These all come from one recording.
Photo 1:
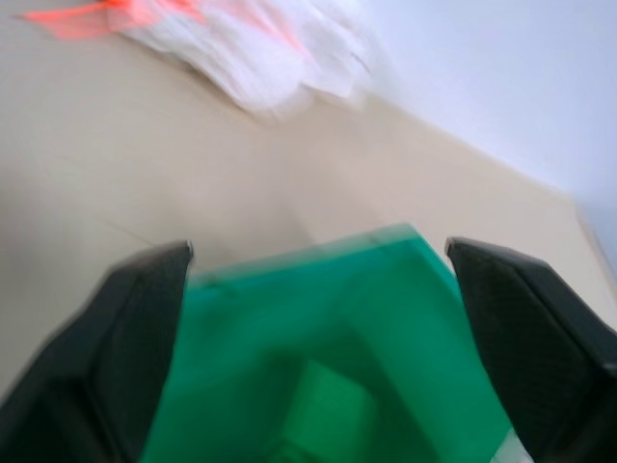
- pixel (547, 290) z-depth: 6.7 centimetres.
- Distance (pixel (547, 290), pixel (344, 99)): 37.6 centimetres.
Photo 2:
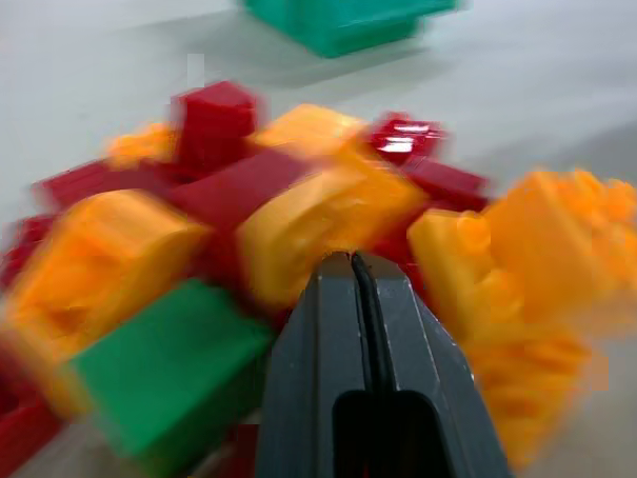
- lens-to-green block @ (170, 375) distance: 9.0 centimetres.
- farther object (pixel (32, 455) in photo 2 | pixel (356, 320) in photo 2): Pixel (32, 455) in photo 2.
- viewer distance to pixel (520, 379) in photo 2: 10.5 centimetres.
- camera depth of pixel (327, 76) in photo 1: 40.1 centimetres.
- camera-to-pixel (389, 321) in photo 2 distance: 6.7 centimetres.
